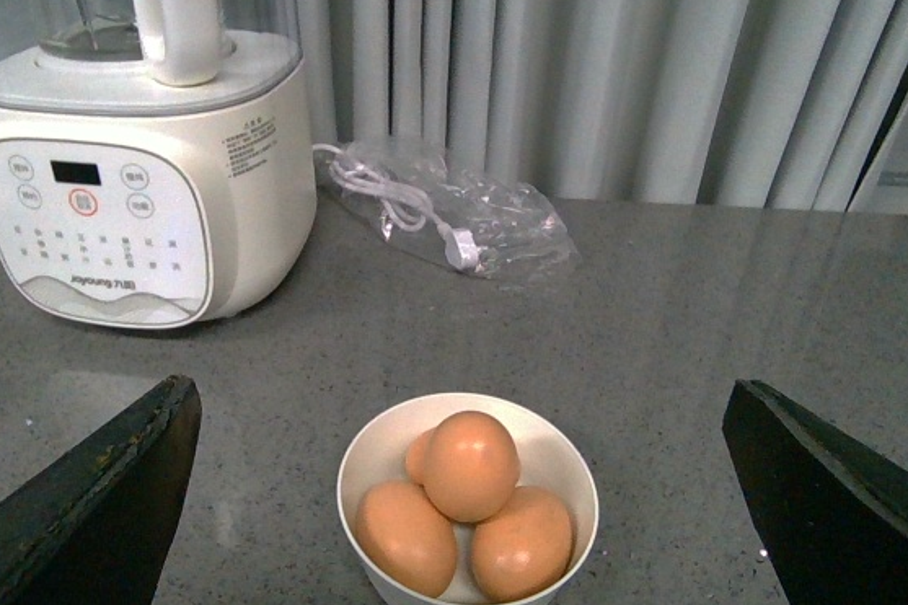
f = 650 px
Input: If the goal is clearance from the egg near column 470, row 465, is the correct sideways move for the gripper right or left?
Output: left
Input: Which sideways direction is away from the white bowl near column 577, row 504 for the gripper, left or right?
Output: left
